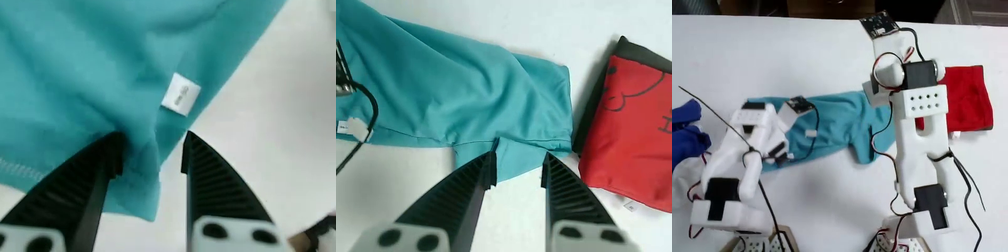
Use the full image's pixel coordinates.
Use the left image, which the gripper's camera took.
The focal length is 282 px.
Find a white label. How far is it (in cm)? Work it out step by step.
Position in the image: (180, 94)
Edge pixels: (173, 111), (188, 79)
Apparent span = √((188 - 173)² + (111 - 79)²) = 35 px
Actual span ≈ 1.6 cm
Distance = focal length · actual span / apparent span = 282 · 1.6 / 35 = 12.9 cm
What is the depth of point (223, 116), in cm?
13.4
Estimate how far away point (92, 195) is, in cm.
9.6
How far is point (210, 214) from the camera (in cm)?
8.2
